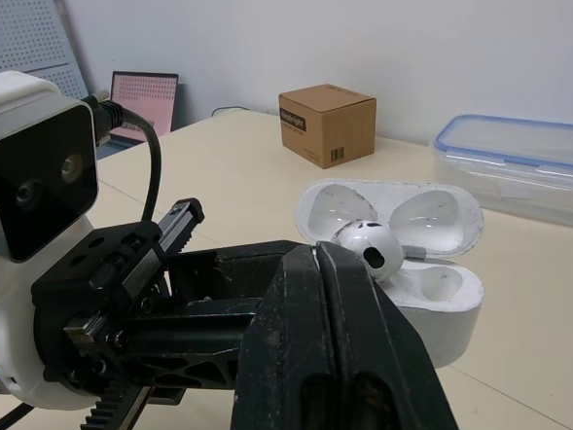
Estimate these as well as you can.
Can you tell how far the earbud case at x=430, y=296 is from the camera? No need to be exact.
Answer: About 10cm from the camera.
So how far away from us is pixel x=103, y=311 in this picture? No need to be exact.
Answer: Pixel x=103, y=311 sits about 12cm away.
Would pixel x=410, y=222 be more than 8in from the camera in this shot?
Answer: No.
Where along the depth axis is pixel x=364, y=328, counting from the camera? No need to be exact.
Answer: The camera is 6cm from pixel x=364, y=328.
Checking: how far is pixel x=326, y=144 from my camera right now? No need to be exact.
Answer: The camera is 63cm from pixel x=326, y=144.
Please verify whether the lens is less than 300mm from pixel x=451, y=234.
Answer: Yes.
